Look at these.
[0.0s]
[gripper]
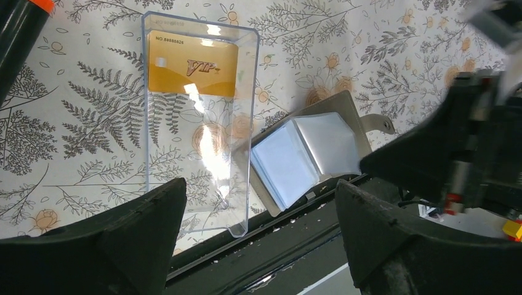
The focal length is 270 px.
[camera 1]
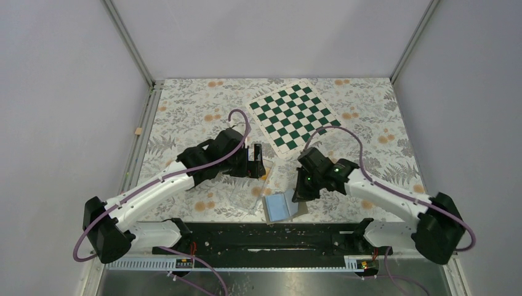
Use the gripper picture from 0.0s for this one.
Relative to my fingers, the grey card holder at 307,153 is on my right.
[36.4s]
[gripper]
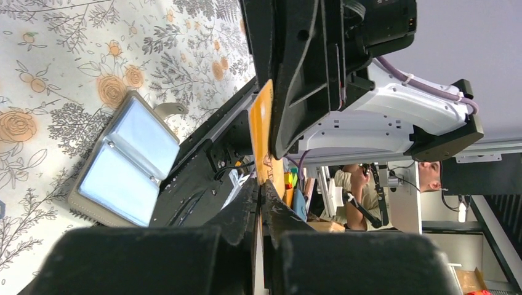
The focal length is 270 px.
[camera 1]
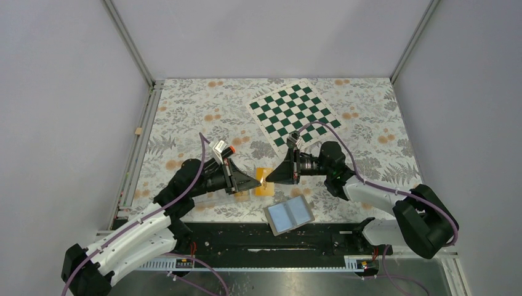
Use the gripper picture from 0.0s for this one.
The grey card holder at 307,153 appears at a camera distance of 14 inches.
